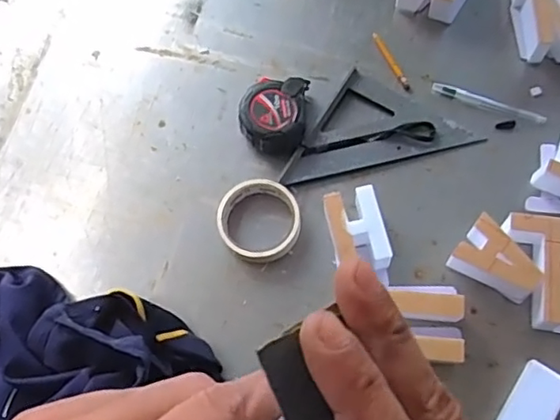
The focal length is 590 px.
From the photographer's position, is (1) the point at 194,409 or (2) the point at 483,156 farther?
(2) the point at 483,156

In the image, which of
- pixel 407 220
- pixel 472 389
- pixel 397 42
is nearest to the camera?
pixel 472 389

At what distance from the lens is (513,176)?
0.683 metres

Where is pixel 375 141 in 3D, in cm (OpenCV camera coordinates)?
(11.4, -8.1, 70.3)

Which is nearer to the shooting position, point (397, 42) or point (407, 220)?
point (407, 220)

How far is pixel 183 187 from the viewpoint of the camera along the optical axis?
70.7 cm

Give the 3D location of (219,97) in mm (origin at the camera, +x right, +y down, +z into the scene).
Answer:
(-75, -140, 743)

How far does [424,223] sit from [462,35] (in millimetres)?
268

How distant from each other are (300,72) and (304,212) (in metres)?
0.186

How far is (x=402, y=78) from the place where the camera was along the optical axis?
2.391ft

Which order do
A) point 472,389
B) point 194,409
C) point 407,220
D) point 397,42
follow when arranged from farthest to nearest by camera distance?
point 397,42
point 407,220
point 472,389
point 194,409

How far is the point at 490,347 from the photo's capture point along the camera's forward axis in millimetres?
613

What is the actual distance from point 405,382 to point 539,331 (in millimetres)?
506

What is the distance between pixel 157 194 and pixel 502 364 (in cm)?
42.6

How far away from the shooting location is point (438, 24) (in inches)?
30.24

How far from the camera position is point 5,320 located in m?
0.596

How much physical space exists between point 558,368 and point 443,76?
363mm

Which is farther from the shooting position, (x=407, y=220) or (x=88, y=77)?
(x=88, y=77)

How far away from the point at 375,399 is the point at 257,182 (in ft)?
1.711

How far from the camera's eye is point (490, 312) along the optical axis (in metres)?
0.627

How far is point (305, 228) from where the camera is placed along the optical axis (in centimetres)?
68.2

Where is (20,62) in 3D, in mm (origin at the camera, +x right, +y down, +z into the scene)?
(-340, -194, 788)

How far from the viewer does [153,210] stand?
0.700 meters
